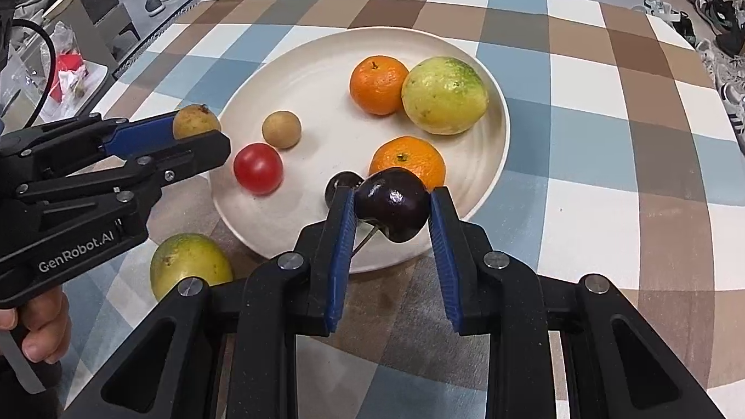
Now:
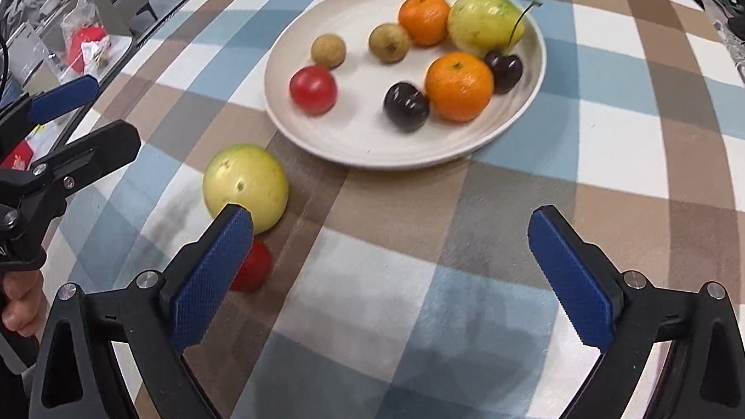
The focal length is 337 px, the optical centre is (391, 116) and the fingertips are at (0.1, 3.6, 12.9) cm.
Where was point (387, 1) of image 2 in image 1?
[346, 57]
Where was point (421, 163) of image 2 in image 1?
[356, 272]
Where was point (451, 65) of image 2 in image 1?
[397, 156]
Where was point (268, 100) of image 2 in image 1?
[212, 182]
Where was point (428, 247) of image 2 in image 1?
[367, 344]
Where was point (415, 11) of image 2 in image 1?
[366, 78]
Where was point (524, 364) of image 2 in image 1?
out of view
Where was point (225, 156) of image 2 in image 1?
[167, 250]
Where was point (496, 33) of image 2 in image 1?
[449, 112]
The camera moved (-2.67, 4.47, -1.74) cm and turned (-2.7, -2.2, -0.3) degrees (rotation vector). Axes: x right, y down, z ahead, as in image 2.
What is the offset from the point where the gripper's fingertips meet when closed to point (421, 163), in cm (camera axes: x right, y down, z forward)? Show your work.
Match in image 1: (356, 272)
Lens distortion: too large to triangulate
Estimated depth ≈ 17.8 cm
Right of the camera = (x - centre x) · depth / focal length = (421 - 391) · 17.8 / 337 = 1.6 cm
Down from the camera = (y - centre y) · depth / focal length = (163 - 116) · 17.8 / 337 = 2.5 cm
From the fingertips = (right, down, depth) - fingertips = (1.6, 2.5, 17.8) - (0.1, 3.6, 12.9) = (1.5, -1.1, 4.9) cm
Between the fingers? no
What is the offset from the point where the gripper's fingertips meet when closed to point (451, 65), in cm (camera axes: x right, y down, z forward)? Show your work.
Match in image 1: (397, 156)
Lens distortion: small
Corrected for the turn = (397, 156) rotated by (2.7, 2.2, 0.3) degrees = (410, 140)
Parallax in y = 140 - 65 = 75 px
Pixels from centre = 140 - 116 = 24 px
Depth = (focal length · move down - pixels from centre · move ahead) / parallax = (337 · 4.47 - 24 · (-1.74)) / 75 = (1506.39 - (-41.76)) / 75 = 1548.15 / 75 = 20.6 cm
Right of the camera = (x - centre x) · depth / focal length = (451 - 391) · 20.6 / 337 = 3.7 cm
Down from the camera = (y - centre y) · depth / focal length = (65 - 116) · 20.6 / 337 = -3.1 cm
From the fingertips = (right, down, depth) - fingertips = (3.7, -3.1, 20.6) - (0.1, 3.6, 12.9) = (3.6, -6.7, 7.7) cm
Between the fingers? no
